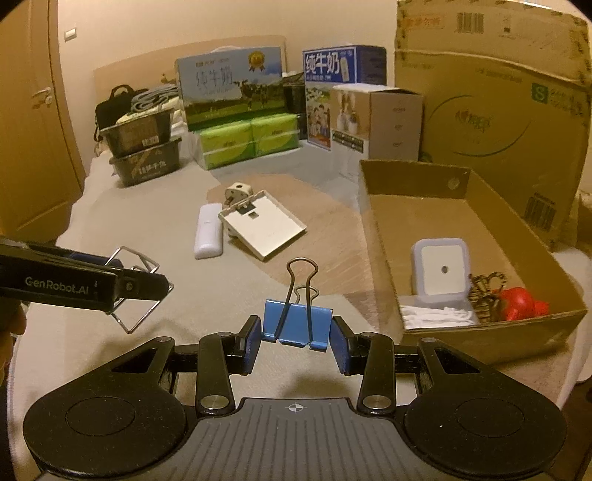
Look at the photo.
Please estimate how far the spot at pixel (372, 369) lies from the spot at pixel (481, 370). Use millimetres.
34 mm
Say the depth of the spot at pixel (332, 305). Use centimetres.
27.8 cm
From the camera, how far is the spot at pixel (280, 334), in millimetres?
135 mm
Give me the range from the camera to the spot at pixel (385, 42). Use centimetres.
96.7 cm
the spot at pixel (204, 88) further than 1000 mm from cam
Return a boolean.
False
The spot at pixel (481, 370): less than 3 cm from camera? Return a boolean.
False
